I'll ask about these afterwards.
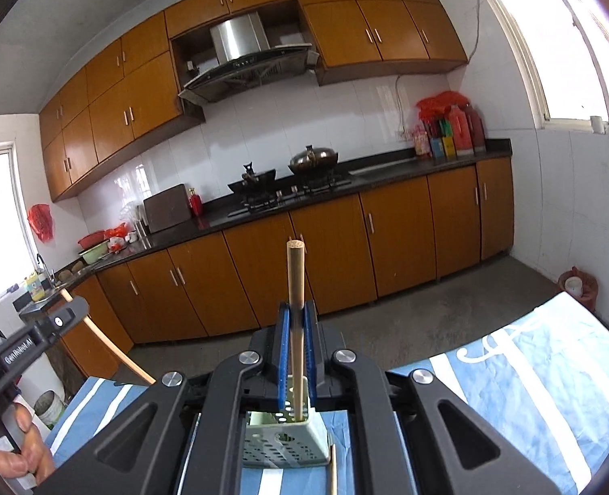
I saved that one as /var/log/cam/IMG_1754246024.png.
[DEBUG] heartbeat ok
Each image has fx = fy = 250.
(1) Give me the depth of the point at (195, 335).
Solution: 155 cm
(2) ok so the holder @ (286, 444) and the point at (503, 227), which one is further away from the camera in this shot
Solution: The point at (503, 227)
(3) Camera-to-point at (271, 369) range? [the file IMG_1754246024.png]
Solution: 8 cm
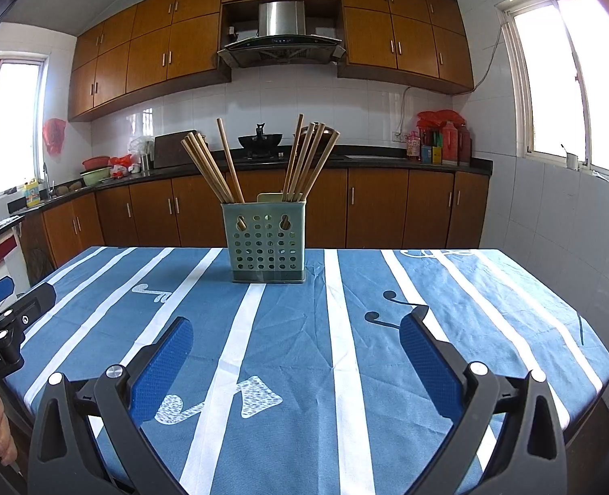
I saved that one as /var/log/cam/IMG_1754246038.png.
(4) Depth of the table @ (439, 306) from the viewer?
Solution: 35 cm
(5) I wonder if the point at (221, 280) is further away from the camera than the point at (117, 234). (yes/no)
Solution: No
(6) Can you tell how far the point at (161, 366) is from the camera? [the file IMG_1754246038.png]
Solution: 8 cm
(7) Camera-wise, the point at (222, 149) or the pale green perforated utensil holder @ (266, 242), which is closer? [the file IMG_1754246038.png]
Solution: The pale green perforated utensil holder @ (266, 242)
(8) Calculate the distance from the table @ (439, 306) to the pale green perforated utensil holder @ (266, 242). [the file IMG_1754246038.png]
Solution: 30 cm
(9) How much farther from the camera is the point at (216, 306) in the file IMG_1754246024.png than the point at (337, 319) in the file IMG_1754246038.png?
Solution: 113 cm
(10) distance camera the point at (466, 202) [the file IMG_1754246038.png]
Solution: 156 cm
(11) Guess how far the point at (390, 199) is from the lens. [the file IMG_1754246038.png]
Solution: 155 cm
